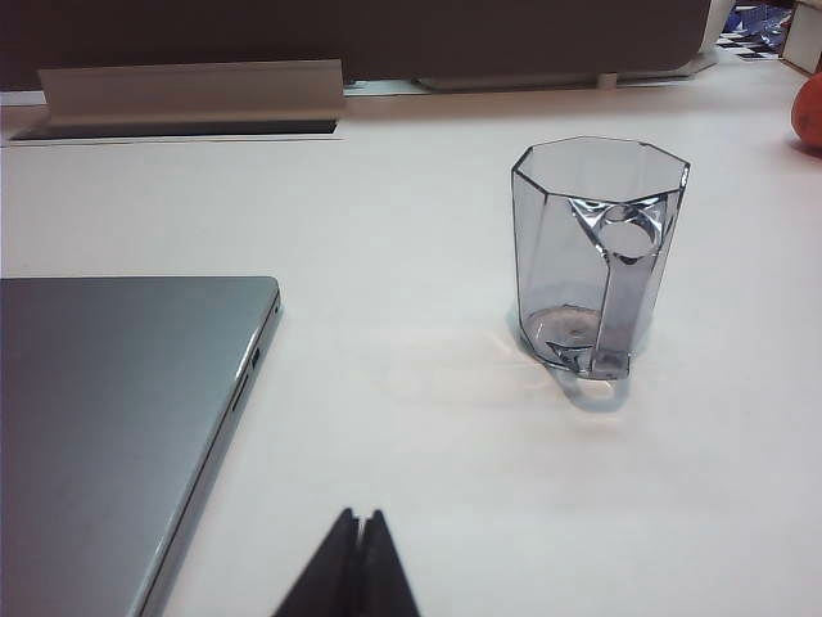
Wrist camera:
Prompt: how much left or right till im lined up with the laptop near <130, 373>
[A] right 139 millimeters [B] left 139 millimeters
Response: [B]

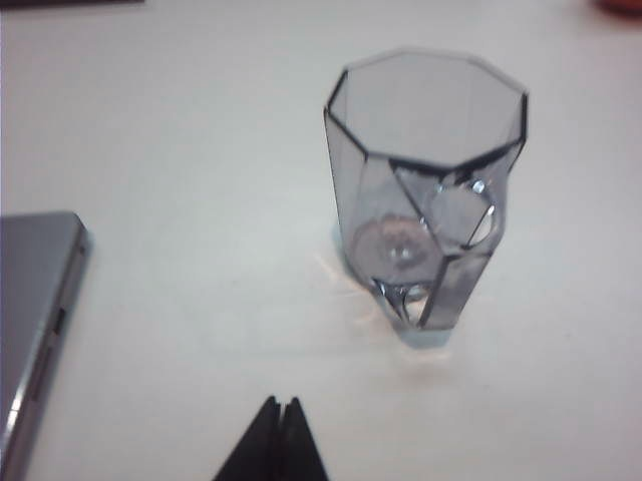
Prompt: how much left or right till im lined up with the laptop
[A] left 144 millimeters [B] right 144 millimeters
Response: [A]

